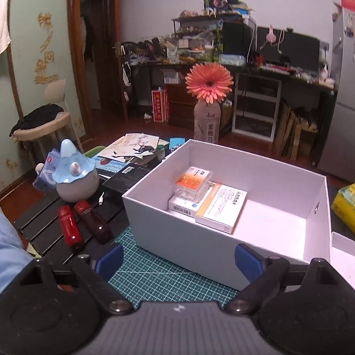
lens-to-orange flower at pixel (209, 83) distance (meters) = 0.40
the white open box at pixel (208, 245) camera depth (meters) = 0.23
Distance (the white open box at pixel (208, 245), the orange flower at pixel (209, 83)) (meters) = 0.33
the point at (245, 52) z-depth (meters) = 1.43
